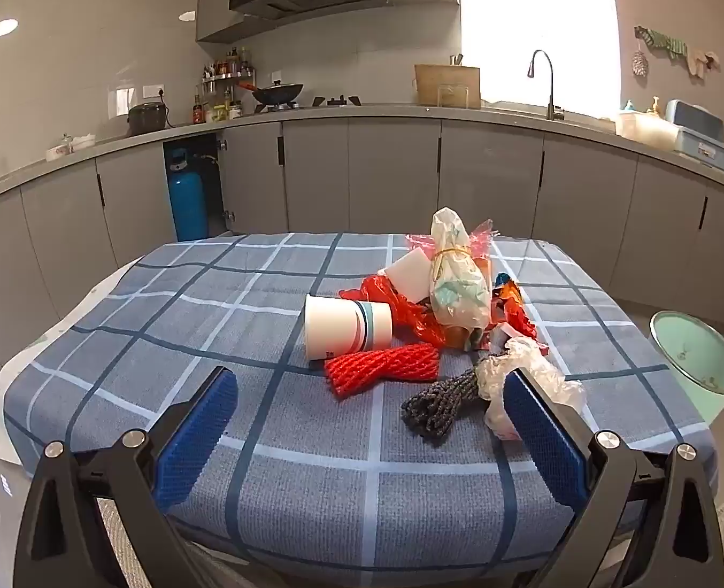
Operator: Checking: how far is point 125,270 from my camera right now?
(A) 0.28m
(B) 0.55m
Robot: B
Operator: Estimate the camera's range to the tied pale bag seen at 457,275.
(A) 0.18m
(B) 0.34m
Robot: B
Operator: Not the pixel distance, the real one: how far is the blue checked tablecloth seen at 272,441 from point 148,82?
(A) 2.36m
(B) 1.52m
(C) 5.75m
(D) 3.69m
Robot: A
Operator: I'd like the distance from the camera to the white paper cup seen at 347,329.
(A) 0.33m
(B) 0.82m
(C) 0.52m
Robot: A
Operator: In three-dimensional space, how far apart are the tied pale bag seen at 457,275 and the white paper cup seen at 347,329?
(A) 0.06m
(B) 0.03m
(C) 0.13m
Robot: C
